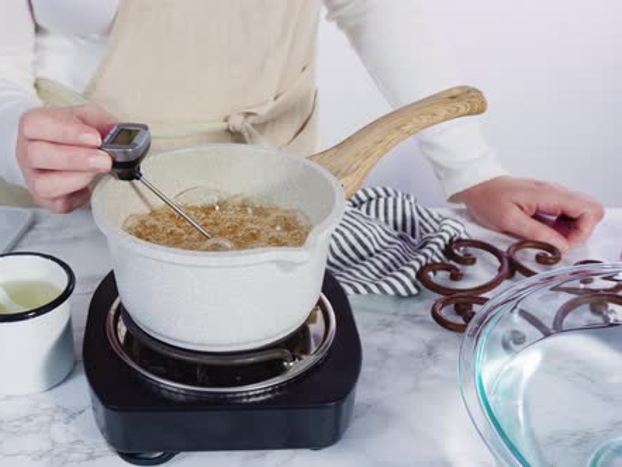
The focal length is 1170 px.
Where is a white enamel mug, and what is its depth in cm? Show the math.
Location: (18, 332)
Edge pixels: (17, 393), (21, 253)
Span in the image = √((21 − 17)² + (393 − 253)²) = 140 px
Physical span ≈ 10.0 cm
Depth = focal length × physical span ÷ span in the image = 1170 × 10.0 ÷ 140 = 83.6 cm
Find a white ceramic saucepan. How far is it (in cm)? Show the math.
Location: (261, 273)
Edge pixels: (125, 307), (480, 93)
Span in the image = √((480 − 125)² + (307 − 93)²) = 415 px
Physical span ≈ 27.6 cm
Depth = focal length × physical span ÷ span in the image = 1170 × 27.6 ÷ 415 = 77.8 cm
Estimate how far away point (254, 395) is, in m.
0.78
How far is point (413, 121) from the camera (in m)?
0.87
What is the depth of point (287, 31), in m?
1.10
